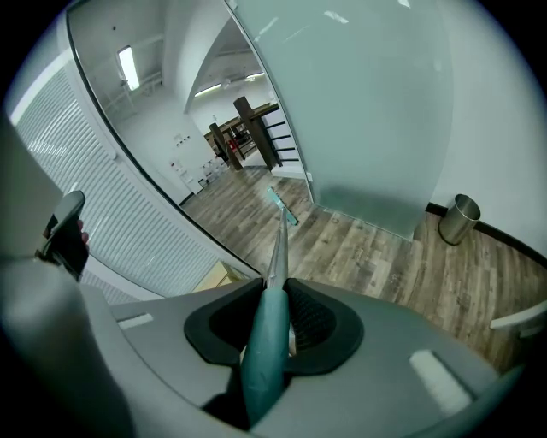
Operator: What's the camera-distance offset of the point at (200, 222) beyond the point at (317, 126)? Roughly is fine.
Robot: roughly 1.4 m
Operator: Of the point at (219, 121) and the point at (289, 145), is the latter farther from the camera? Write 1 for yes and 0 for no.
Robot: 0
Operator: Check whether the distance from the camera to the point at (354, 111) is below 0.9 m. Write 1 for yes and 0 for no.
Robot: 1
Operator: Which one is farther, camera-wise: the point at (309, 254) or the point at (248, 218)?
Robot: the point at (248, 218)
